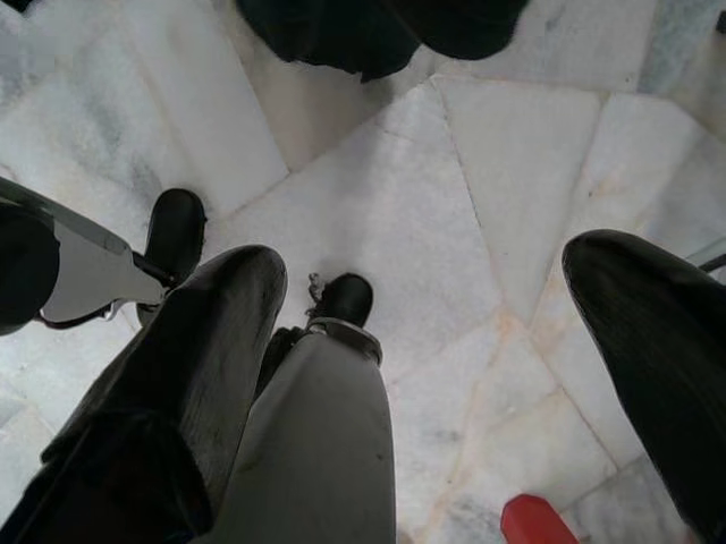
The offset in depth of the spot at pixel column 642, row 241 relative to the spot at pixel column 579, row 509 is -62.4cm.
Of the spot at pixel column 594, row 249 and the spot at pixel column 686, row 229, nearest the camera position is the spot at pixel column 594, row 249.
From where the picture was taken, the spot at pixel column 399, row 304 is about 64.6cm away.
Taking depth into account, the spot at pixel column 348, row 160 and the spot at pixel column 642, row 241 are 55.2cm apart.
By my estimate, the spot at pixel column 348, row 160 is 61.6cm from the camera.
